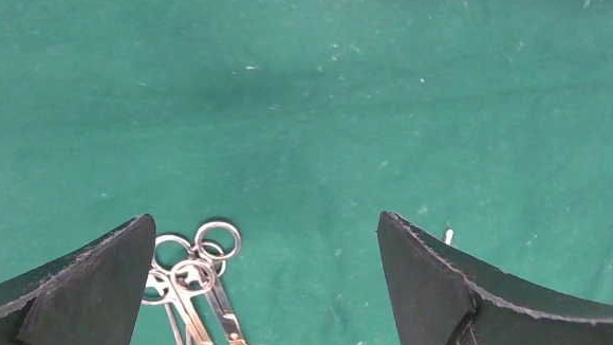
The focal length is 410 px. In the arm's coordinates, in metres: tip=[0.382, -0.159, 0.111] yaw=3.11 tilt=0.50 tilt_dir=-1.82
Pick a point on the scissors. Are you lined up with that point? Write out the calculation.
Scissors: at (204, 249)
Where the gripper would land: (254, 136)
Gap right in the picture ≈ -0.032 m
Gap up in the picture ≈ -0.073 m
Picture right, in the arm's axes = (cos(yaw), sin(yaw)) = (cos(3.11), sin(3.11)) = (-1.000, 0.032)
Picture up, in the arm's axes = (-sin(yaw), cos(yaw)) = (-0.032, -1.000)
Move = gap right * picture right + gap up * picture up = -0.032 * (-1.000, 0.032) + (-0.073) * (-0.032, -1.000) = (0.034, 0.072) m
Goal = tip + move = (0.382, -0.159) + (0.034, 0.072) = (0.416, -0.087) m
Length of the move = sqrt(0.034^2 + 0.072^2) = 0.080 m
Lined up (within 0.02 m)? 0.080 >= 0.02, so no
